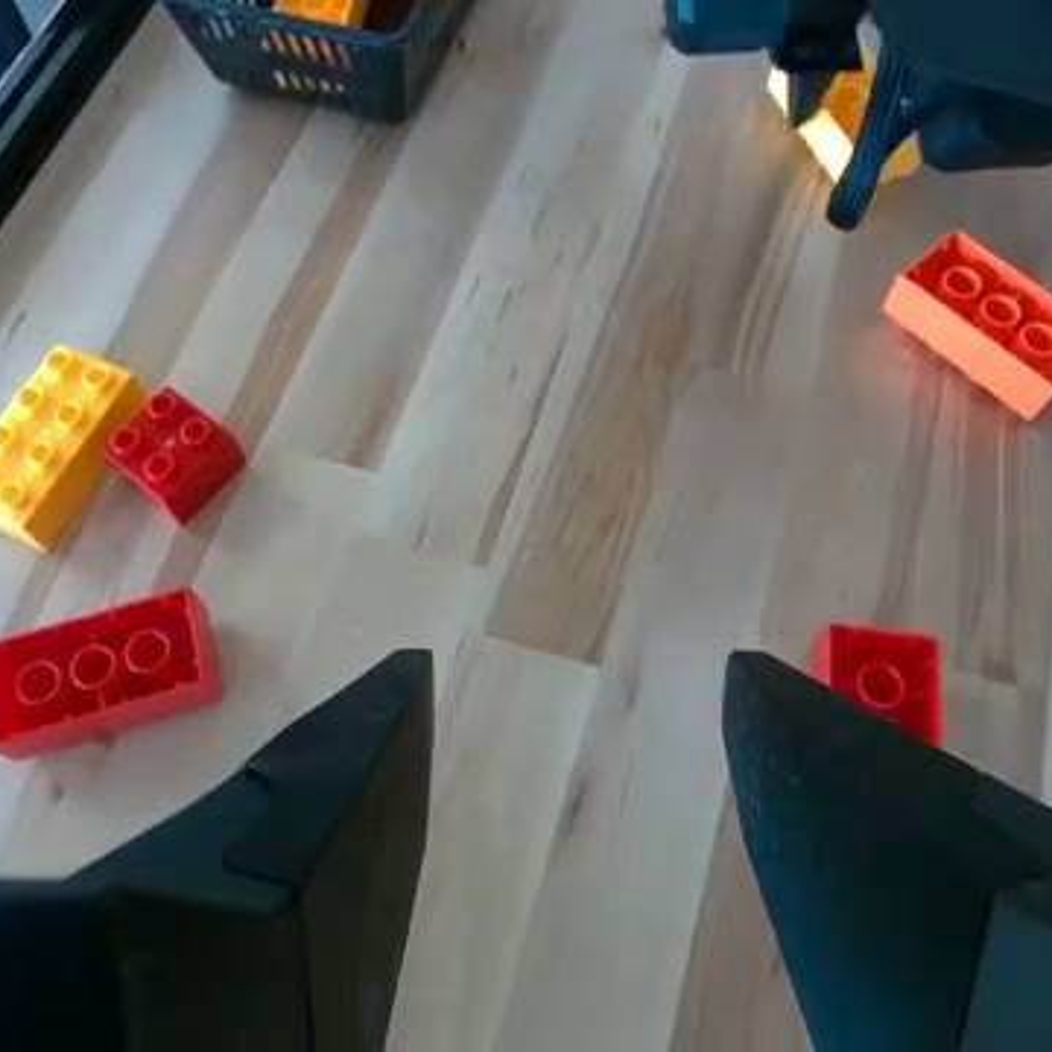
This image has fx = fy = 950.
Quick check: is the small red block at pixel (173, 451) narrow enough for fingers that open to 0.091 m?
yep
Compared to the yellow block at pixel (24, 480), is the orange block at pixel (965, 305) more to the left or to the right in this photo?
right
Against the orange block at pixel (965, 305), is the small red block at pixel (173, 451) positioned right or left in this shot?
left
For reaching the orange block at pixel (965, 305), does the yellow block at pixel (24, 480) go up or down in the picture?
up
